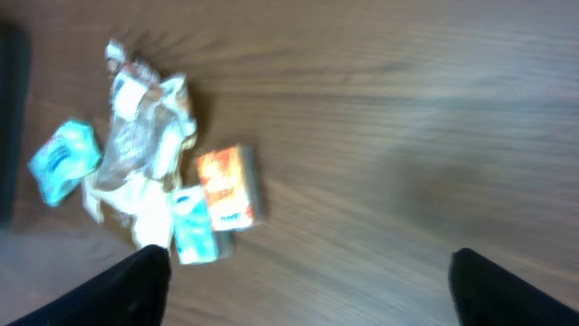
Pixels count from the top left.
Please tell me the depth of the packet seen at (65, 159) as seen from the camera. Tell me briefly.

Roughly 400 millimetres.

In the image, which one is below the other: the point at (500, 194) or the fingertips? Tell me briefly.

In the image, the fingertips are below the point at (500, 194).

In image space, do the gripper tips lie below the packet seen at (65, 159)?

Yes.

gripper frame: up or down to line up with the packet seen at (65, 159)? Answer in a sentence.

The gripper should go down.

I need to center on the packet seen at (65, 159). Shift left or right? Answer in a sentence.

Pretty sure it's left.

